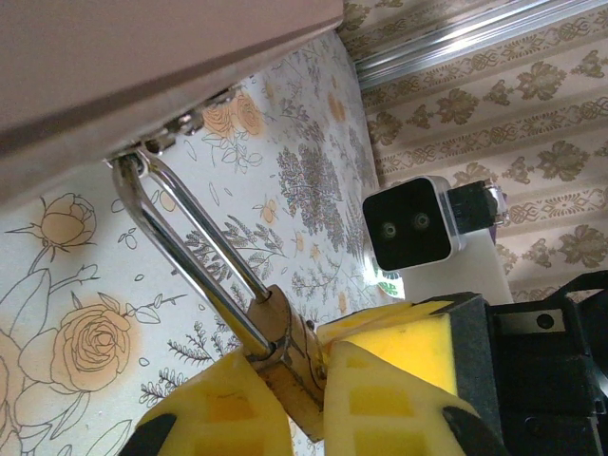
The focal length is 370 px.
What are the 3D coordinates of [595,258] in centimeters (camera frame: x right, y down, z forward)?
(44.5, 4.7, 56.5)

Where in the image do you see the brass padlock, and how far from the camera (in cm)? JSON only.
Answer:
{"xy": [284, 341], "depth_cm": 7.9}

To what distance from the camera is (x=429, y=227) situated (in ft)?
0.577

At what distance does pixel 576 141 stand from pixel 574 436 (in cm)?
61.3

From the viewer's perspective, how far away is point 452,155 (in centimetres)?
66.3

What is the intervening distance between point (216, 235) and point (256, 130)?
182 mm

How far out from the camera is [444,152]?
670 mm

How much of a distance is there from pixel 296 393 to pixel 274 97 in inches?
10.28

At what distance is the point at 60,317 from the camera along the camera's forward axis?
107mm

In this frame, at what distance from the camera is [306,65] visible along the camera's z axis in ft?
1.293

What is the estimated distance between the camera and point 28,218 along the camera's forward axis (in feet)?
0.342

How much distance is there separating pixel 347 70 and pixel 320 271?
0.421 metres

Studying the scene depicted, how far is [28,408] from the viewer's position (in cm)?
9.5

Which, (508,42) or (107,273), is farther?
(508,42)

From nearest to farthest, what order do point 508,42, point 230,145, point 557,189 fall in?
point 230,145 < point 557,189 < point 508,42

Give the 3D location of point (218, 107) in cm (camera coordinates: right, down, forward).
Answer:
(-5.1, -7.0, 21.2)

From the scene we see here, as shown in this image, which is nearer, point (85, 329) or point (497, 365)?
point (85, 329)

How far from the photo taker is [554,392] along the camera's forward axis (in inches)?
5.21
